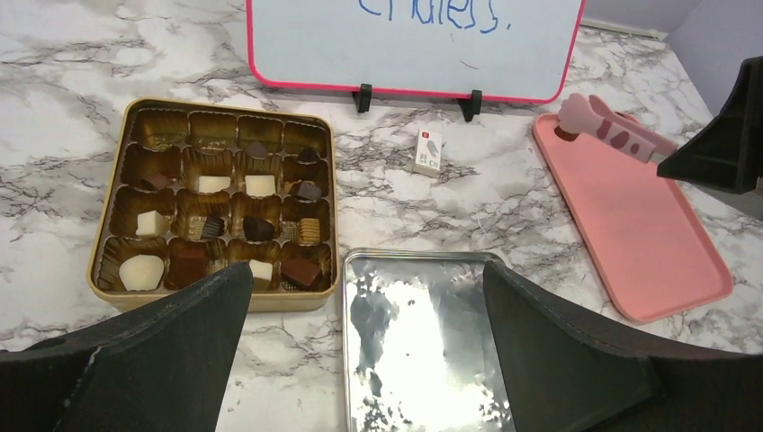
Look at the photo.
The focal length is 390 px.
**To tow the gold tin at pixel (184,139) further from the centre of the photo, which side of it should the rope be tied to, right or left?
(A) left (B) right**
(A) left

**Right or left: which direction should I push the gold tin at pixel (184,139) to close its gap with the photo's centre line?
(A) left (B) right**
(B) right

